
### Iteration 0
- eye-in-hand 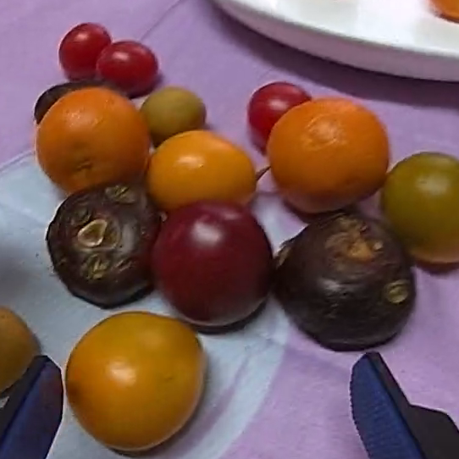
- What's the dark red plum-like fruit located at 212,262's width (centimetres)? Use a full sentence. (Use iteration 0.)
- The span of the dark red plum-like fruit located at 212,262 from edge to edge is 3.7 cm.

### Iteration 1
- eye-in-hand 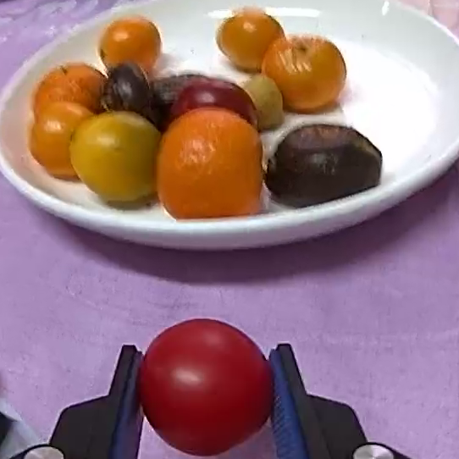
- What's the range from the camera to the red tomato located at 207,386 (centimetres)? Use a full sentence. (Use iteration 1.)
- Judging by eye, the red tomato located at 207,386 is 10.3 cm from the camera.
